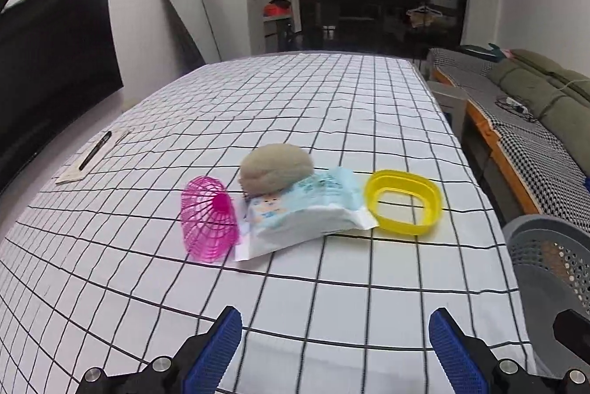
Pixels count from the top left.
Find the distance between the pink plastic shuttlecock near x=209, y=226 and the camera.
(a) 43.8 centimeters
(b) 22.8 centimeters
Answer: b
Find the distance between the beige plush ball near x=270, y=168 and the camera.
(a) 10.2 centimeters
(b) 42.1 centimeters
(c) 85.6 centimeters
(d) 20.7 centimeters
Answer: d
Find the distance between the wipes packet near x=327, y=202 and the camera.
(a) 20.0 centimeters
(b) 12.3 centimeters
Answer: a
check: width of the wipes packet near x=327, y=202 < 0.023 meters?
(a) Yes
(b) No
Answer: b
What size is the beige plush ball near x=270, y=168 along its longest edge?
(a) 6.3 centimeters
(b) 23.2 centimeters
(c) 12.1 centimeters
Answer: a
